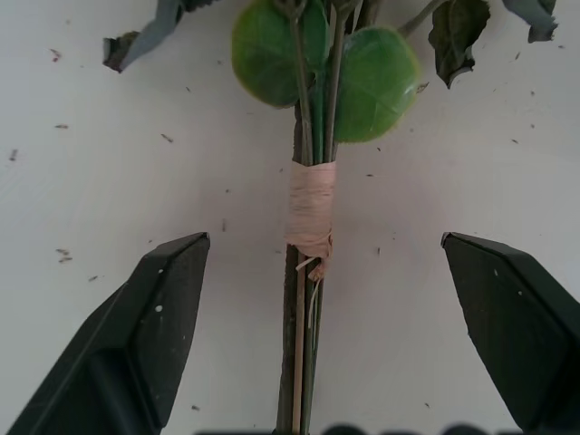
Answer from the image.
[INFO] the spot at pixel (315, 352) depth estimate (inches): 3.9
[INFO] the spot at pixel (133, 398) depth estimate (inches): 2.5
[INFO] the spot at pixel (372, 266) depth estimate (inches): 4.2
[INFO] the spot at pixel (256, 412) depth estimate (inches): 3.7
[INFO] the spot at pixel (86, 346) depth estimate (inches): 2.4
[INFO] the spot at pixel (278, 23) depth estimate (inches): 3.3
